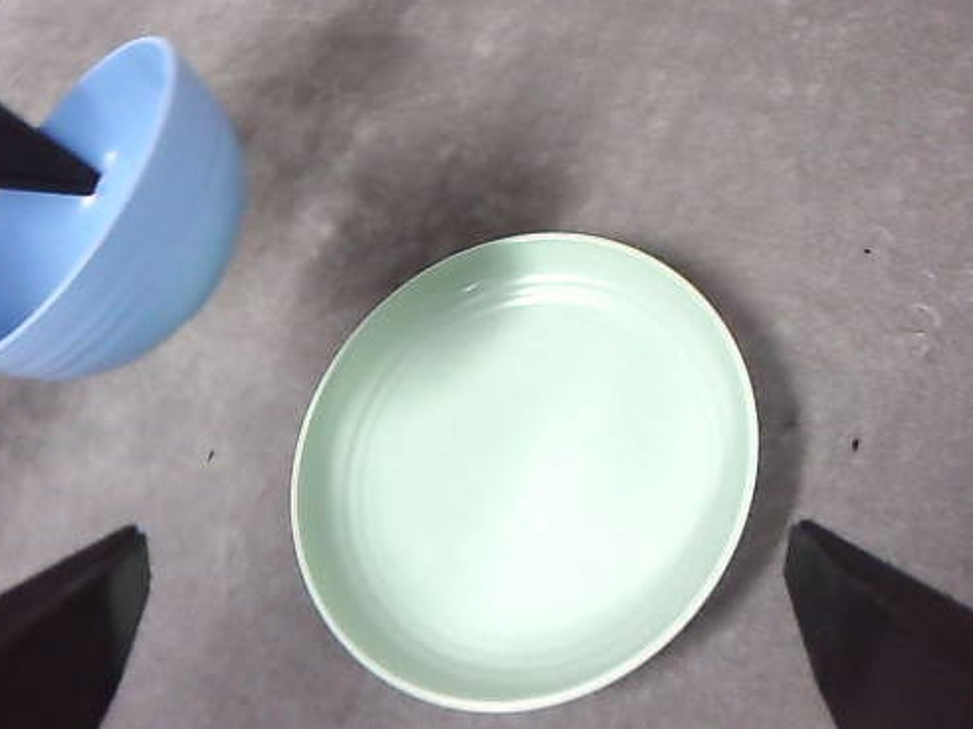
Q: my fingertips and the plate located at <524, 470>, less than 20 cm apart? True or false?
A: False.
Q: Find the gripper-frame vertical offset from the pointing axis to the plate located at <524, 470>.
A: 11.4 cm down.
